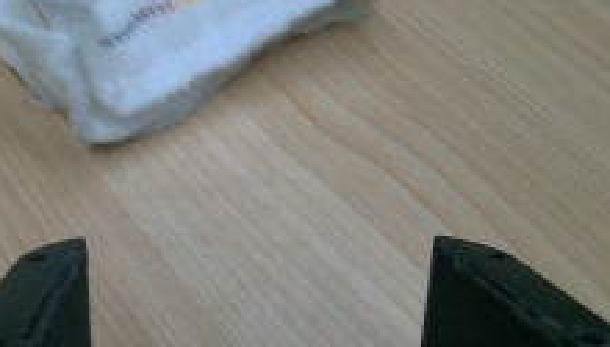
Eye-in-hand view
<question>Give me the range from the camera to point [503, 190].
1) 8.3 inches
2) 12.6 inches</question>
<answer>1</answer>
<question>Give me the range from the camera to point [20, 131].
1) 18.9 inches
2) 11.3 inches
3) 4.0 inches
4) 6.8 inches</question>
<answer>4</answer>
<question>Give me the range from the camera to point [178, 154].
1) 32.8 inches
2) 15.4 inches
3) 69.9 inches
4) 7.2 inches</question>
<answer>4</answer>
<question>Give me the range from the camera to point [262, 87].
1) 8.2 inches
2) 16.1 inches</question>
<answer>1</answer>
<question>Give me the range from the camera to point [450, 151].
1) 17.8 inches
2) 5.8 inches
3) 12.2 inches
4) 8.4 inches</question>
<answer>4</answer>
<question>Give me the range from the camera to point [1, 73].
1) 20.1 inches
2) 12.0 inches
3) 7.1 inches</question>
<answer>3</answer>
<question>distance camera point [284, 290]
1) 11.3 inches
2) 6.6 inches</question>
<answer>2</answer>
